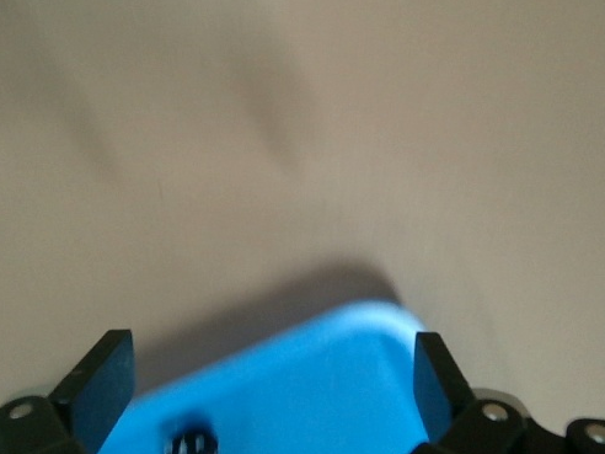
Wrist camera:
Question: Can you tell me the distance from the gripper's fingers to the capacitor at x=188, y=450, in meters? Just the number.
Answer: 0.14

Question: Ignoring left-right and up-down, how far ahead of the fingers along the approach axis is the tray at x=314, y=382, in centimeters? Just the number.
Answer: 11

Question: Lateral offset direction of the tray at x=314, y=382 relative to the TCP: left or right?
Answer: right

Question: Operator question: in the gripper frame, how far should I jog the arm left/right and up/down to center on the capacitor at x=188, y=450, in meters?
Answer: left 0.05 and down 0.10

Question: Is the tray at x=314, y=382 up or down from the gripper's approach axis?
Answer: down

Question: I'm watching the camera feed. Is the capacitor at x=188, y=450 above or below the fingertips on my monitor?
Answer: below

